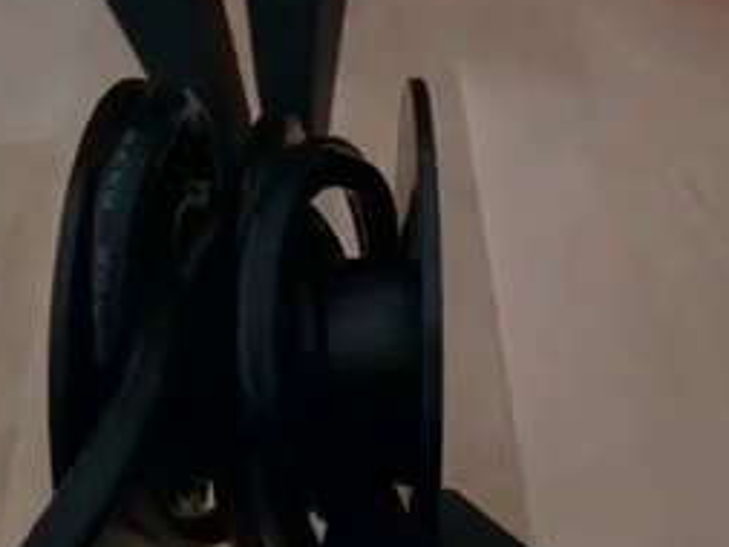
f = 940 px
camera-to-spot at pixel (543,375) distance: 24.2 cm
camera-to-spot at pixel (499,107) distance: 30.5 cm
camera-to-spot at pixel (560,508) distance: 21.9 cm
